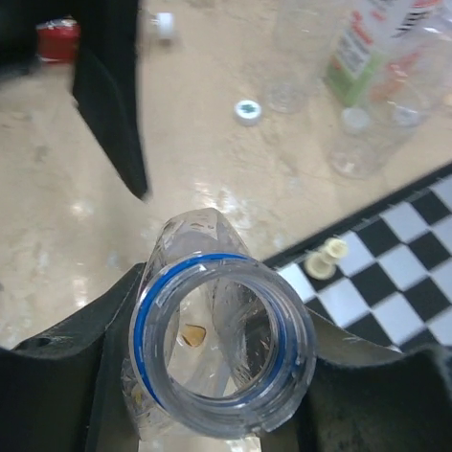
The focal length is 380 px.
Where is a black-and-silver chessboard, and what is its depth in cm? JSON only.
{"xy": [418, 280], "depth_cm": 35.6}
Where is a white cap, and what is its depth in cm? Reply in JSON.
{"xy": [247, 111], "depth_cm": 44.6}
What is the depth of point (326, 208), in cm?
40.9
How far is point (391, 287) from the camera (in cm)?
35.3
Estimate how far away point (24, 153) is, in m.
0.425
